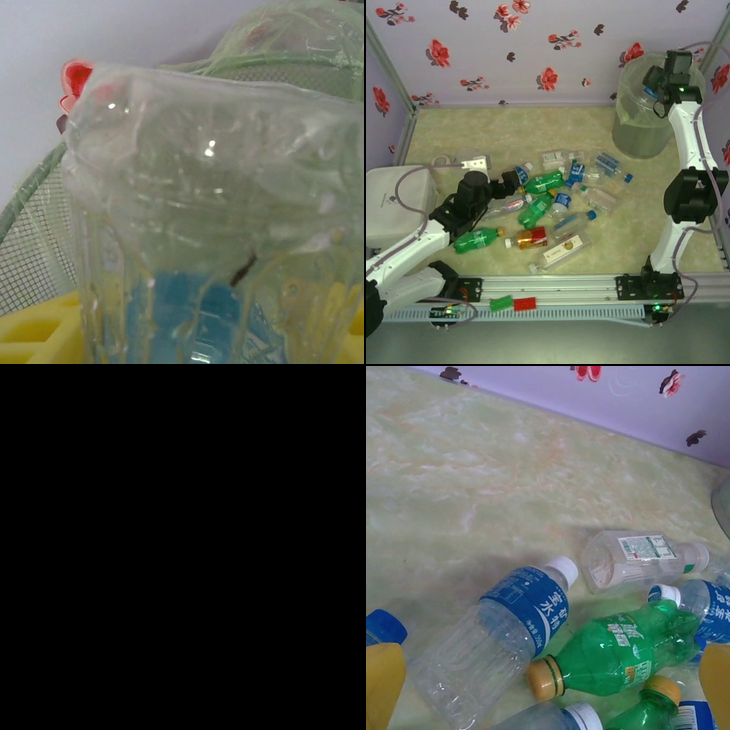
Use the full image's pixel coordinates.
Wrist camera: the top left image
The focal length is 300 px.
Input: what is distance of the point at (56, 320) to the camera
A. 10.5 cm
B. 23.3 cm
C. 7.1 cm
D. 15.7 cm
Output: C.
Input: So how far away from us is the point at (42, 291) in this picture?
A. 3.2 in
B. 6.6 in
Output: B.
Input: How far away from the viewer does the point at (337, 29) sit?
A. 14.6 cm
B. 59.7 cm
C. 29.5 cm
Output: A.
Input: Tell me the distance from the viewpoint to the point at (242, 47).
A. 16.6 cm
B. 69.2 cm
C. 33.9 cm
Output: A.
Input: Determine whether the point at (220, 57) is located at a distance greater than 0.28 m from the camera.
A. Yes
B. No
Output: B.
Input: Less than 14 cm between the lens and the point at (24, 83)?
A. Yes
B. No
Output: B.
